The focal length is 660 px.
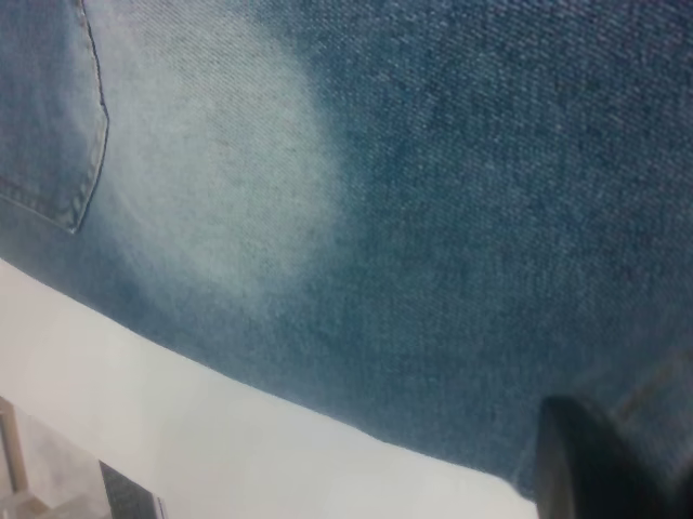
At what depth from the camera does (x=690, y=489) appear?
93 mm

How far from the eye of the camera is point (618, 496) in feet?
0.296

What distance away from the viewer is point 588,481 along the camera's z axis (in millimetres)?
94

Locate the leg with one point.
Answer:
(433,216)
